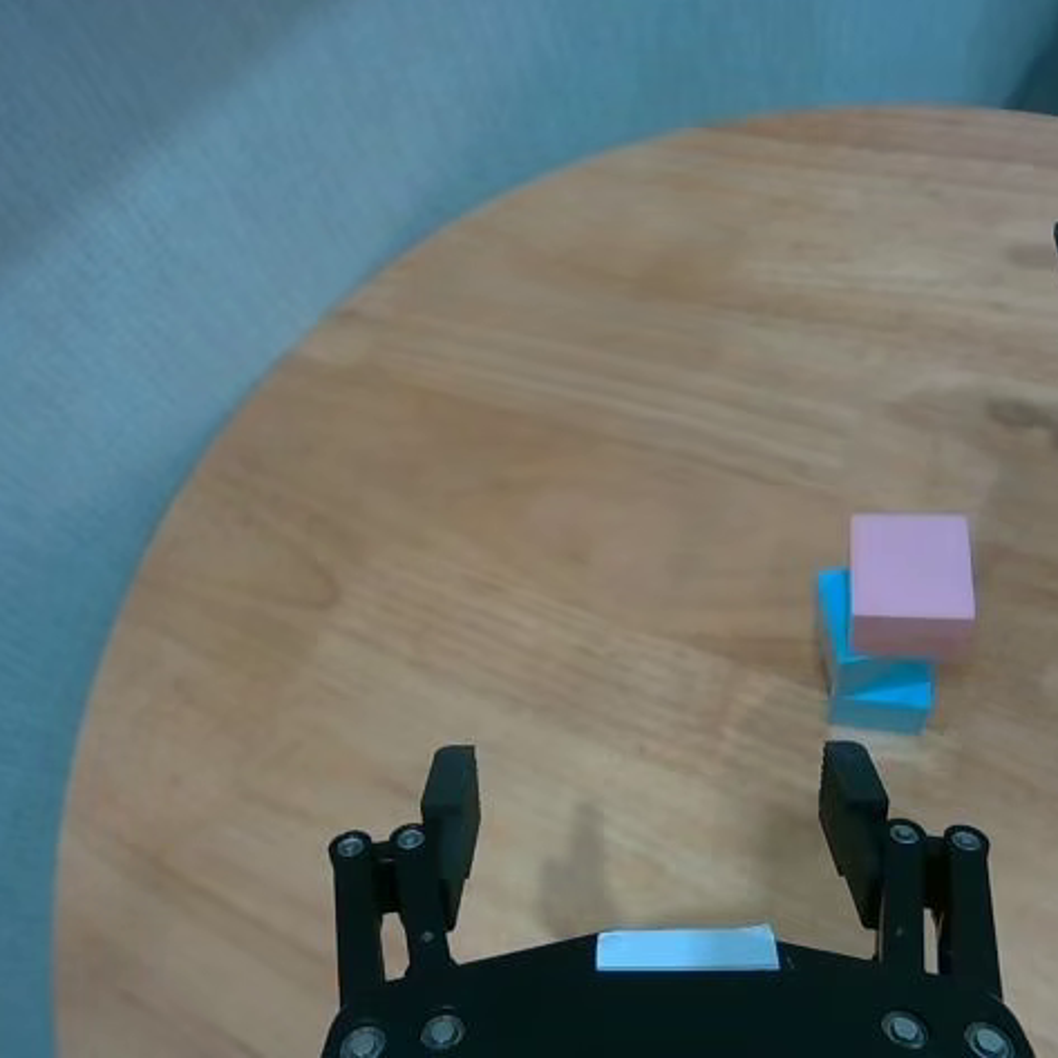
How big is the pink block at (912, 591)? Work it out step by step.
Real span ≈ 4.0 cm
Opposite edges: (912, 515), (912, 656)
Span in pixels = 656 - 515 = 141 px
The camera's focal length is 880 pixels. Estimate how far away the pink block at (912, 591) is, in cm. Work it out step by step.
Depth = focal length × real span / span in pixels = 880 × 4.0 / 141 = 25.0 cm
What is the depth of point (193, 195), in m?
0.374
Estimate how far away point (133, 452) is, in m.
0.410
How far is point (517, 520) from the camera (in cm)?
37.2
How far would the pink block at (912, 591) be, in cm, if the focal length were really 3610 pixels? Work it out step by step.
Depth = focal length × real span / span in pixels = 3610 × 4.0 / 141 = 102.4 cm
